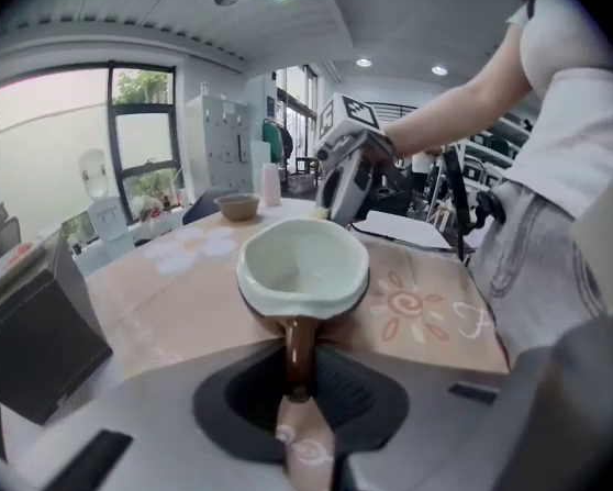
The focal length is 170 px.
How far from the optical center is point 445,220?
4.876 feet

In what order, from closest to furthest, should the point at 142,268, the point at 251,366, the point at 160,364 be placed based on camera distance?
the point at 251,366 → the point at 160,364 → the point at 142,268

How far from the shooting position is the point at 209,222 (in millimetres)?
369

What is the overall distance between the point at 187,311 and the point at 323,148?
0.27 meters

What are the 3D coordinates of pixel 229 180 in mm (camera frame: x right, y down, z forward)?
(-1073, -926, 2125)

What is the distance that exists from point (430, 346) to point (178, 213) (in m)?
2.46

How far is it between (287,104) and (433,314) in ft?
16.15

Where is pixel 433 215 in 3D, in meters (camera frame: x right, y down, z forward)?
(1.483, -0.365, 1.690)

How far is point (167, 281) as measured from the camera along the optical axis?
0.17 meters

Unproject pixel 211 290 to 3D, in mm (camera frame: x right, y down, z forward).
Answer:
(-110, 51, 170)

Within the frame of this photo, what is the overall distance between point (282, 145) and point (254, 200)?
329.8 centimetres

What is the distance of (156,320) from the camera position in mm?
122

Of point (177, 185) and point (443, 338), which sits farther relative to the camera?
point (177, 185)

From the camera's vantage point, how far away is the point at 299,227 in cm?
14.0

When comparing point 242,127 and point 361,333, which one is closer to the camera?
point 361,333

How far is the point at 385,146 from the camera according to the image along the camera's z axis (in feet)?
0.62

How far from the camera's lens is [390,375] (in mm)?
51

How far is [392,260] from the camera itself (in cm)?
24.8

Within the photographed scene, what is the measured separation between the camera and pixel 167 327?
11.7cm

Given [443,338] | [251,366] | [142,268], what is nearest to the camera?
[251,366]

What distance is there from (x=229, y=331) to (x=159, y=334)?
70mm

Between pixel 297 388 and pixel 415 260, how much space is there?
262mm
